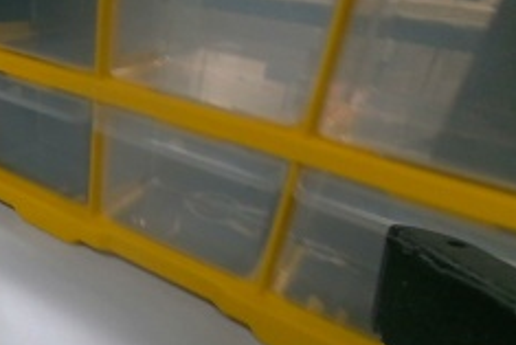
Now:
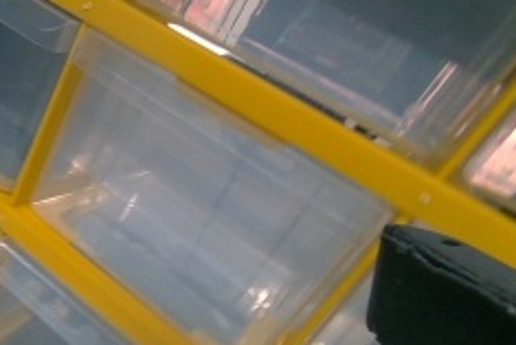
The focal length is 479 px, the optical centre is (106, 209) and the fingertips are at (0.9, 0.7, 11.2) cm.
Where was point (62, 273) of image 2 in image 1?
[147, 108]
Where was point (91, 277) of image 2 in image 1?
[168, 102]
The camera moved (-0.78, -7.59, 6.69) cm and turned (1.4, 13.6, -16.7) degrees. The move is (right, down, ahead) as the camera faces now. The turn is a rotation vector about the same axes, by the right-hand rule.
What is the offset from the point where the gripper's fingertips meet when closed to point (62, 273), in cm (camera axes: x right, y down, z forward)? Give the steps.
Same point in image 1: (147, 108)
Lens distortion: small
With the camera's turn undone = (147, 108) rotated by (-1.4, -13.6, 16.7) degrees = (60, 119)
Parallax in y = 119 − 273 = -154 px
Pixels from centre = 119 − 209 = -90 px
Depth = (focal length × move down − pixels from centre × move ahead) / parallax = (479 × (-7.59) − (-90) × 6.69) / (-154) = (-3635.61 − (-602.1)) / (-154) = -3033.51 / (-154) = 19.7 cm
Right of the camera = (x − centre x) × depth / focal length = (62 − 106) × 19.7 / 479 = -1.8 cm
Down from the camera = (y − centre y) × depth / focal length = (273 − 209) × 19.7 / 479 = 2.6 cm
Offset = (right, down, depth) − fingertips = (-1.8, 2.6, 19.7) − (0.9, 0.7, 11.2) = (-2.7, 1.9, 8.5) cm
If I closed now, would that point be between the fingertips? no
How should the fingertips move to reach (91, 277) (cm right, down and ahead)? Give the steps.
Same point in image 1: (168, 102)
Lens distortion: small
With the camera's turn undone = (168, 102) rotated by (-1.4, -13.6, 16.7) degrees = (81, 121)
Parallax in y = 121 − 277 = -156 px
Pixels from centre = 121 − 209 = -88 px
Depth = (focal length × move down − pixels from centre × move ahead) / parallax = (479 × (-7.59) − (-88) × 6.69) / (-156) = (-3635.61 − (-588.72)) / (-156) = -3046.89 / (-156) = 19.5 cm
Right of the camera = (x − centre x) × depth / focal length = (91 − 106) × 19.5 / 479 = -0.6 cm
Down from the camera = (y − centre y) × depth / focal length = (277 − 209) × 19.5 / 479 = 2.8 cm
Offset = (right, down, depth) − fingertips = (-0.6, 2.8, 19.5) − (0.9, 0.7, 11.2) = (-1.5, 2.1, 8.3) cm
If I closed now, would that point be between the fingertips? no
